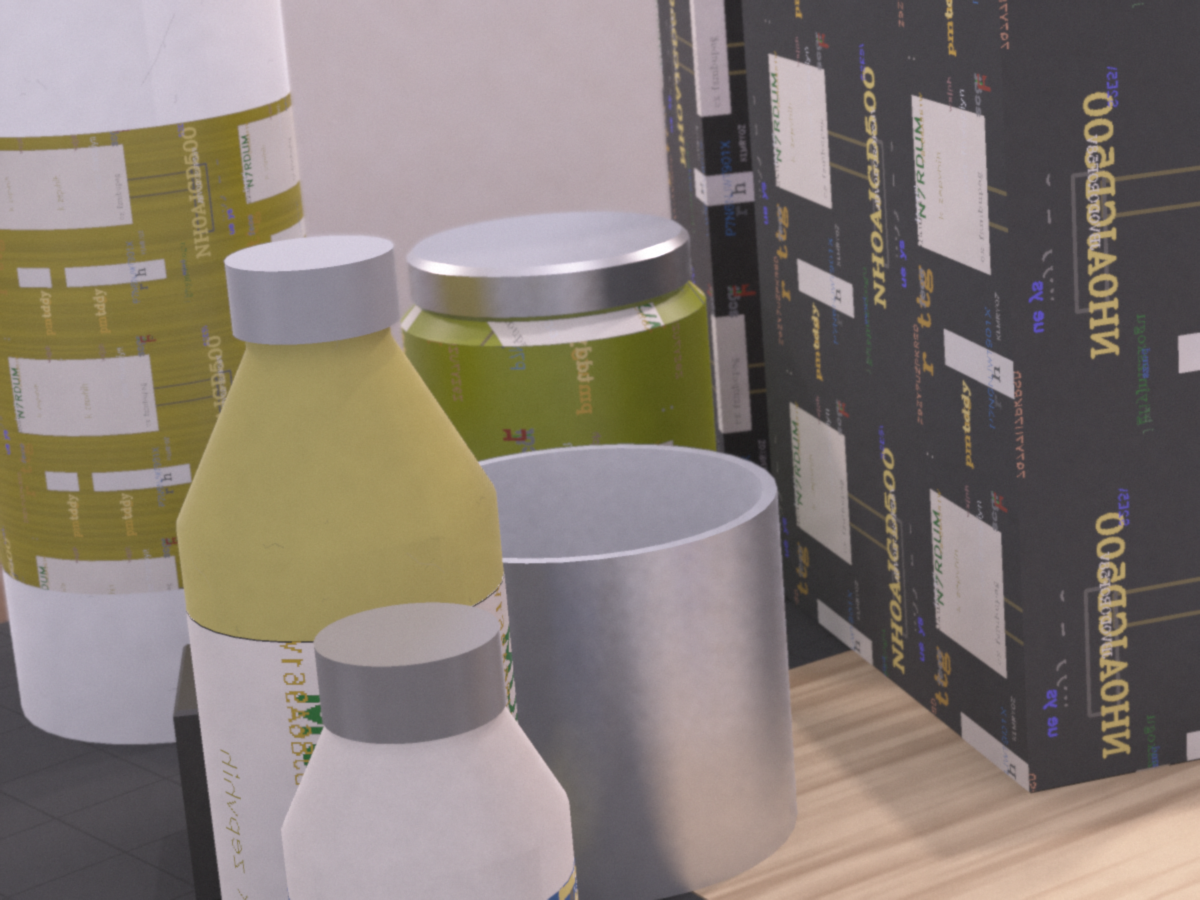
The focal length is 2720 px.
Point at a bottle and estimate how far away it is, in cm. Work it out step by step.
Location: (315, 523)
Opposite edges: (183, 582), (500, 544)
Apparent size = sqrt((500 - 183)**2 + (582 - 544)**2) = 319 px
Actual size ~ 5.7 cm
Depth = focal length * actual size / apparent size = 2720 * 5.7 / 319 = 48.6 cm
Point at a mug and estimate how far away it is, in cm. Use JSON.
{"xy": [651, 658], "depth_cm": 56.0}
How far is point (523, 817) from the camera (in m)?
0.431
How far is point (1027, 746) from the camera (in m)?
0.608
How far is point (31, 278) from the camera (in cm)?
65.7
